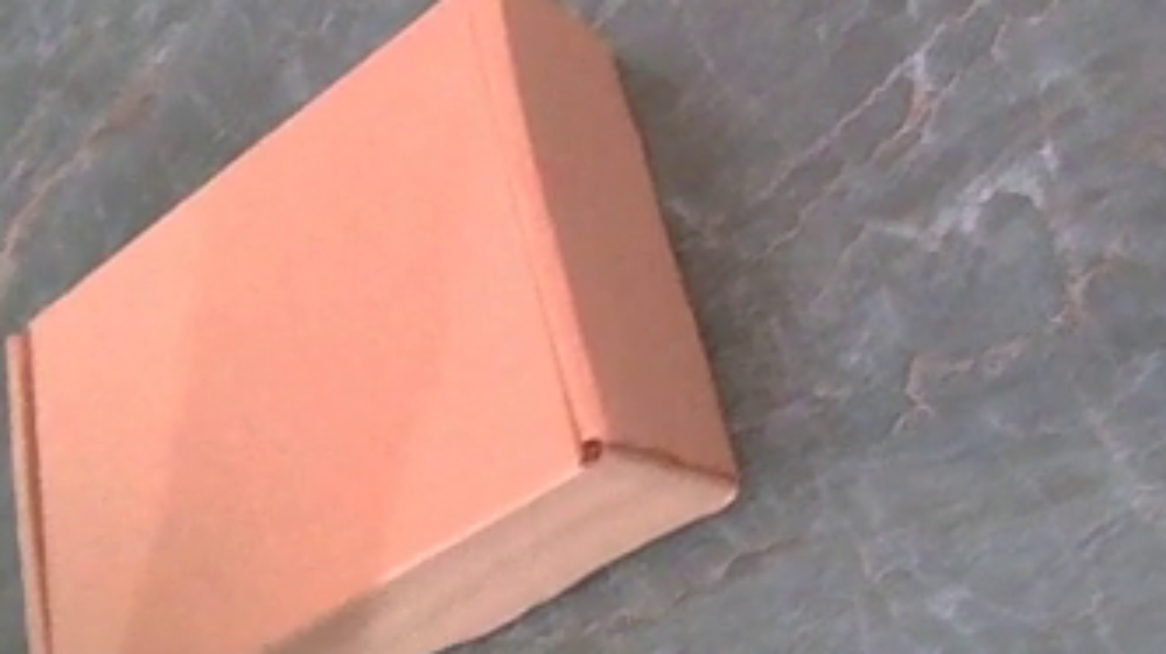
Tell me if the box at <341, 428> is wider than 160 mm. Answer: no
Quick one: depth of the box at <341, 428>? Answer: 25 cm
